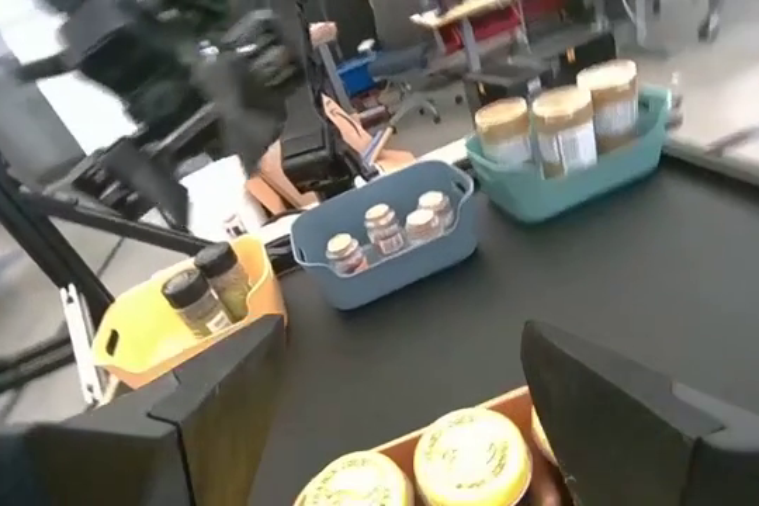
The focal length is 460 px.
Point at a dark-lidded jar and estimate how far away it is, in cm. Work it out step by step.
Pixel: (189, 295)
Opposite edges: (175, 274), (215, 331)
Apparent size = √((215 - 175)² + (331 - 274)²) = 70 px
Physical size ≈ 7.4 cm
Distance = focal length · physical size / apparent size = 460 · 7.4 / 70 = 48.6 cm
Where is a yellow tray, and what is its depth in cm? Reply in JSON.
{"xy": [145, 342], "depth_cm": 56.0}
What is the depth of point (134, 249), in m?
3.521
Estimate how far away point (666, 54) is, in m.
3.105
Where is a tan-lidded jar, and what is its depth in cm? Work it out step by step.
Pixel: (561, 107)
Opposite edges: (557, 89), (574, 170)
Apparent size = √((574 - 557)² + (170 - 89)²) = 83 px
Physical size ≈ 9.1 cm
Distance = focal length · physical size / apparent size = 460 · 9.1 / 83 = 50.4 cm
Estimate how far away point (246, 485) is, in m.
0.081
